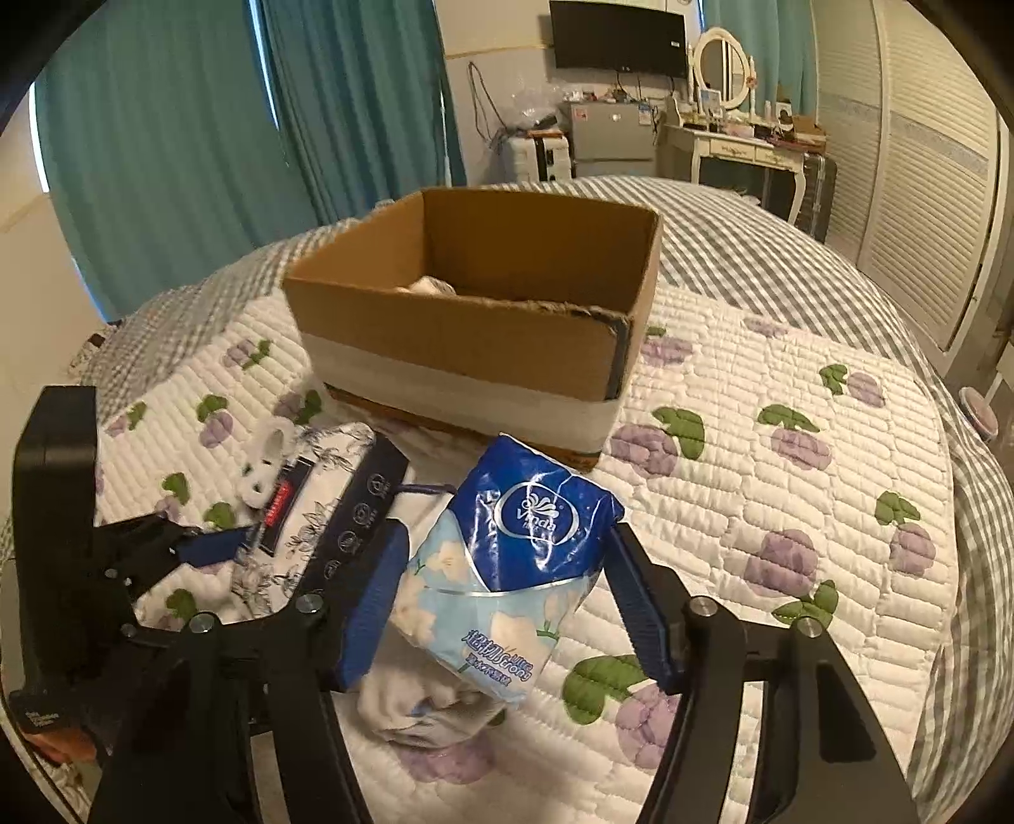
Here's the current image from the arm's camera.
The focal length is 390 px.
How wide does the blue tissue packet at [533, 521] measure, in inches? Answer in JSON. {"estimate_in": 2}
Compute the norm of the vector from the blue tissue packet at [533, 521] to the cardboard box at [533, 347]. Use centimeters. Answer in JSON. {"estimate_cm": 9}
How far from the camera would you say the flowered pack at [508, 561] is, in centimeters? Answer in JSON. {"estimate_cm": 11}
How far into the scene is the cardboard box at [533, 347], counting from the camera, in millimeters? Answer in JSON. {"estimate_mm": 175}
